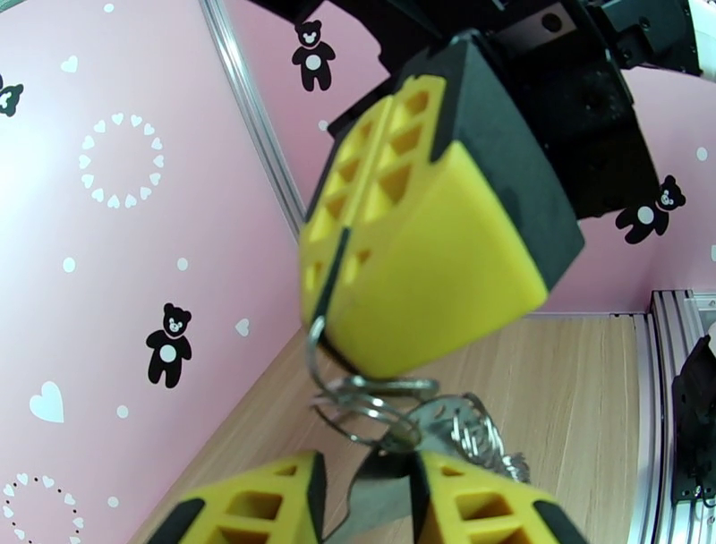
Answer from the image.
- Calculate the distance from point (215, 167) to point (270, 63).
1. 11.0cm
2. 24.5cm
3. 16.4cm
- 2
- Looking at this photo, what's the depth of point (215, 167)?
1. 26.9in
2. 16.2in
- 1
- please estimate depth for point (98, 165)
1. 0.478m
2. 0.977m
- 1
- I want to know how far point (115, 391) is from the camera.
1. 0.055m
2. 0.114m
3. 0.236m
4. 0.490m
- 4
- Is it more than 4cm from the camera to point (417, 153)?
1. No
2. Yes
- 2
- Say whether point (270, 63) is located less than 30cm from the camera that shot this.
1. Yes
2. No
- 2
